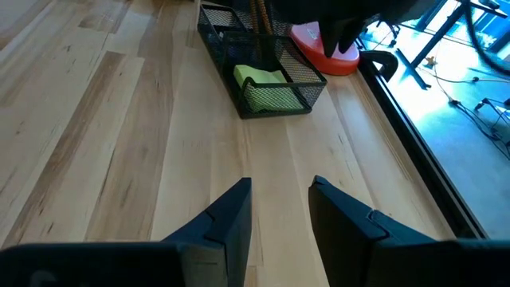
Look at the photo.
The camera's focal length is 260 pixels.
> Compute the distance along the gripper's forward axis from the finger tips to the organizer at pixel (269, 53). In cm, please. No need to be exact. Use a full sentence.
In the gripper's forward direction, the gap from the tips to the organizer measures 31 centimetres.
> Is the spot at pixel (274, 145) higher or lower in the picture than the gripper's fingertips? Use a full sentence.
The spot at pixel (274, 145) is higher in the picture.
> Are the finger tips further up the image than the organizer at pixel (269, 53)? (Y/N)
N.
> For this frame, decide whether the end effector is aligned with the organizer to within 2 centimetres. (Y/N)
N.
